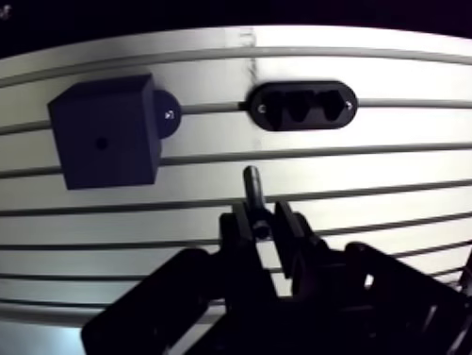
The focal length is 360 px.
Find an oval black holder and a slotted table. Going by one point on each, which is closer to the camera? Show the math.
Oval black holder: pixel (303, 103), depth ≈ 29.2 cm
Slotted table: pixel (402, 160), depth ≈ 34.6 cm
Comparison: 29.2 < 34.6
Answer: oval black holder
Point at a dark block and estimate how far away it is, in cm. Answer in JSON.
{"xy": [103, 132], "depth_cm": 26.3}
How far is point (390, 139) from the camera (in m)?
0.334
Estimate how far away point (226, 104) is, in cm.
33.0
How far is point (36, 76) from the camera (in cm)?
31.6
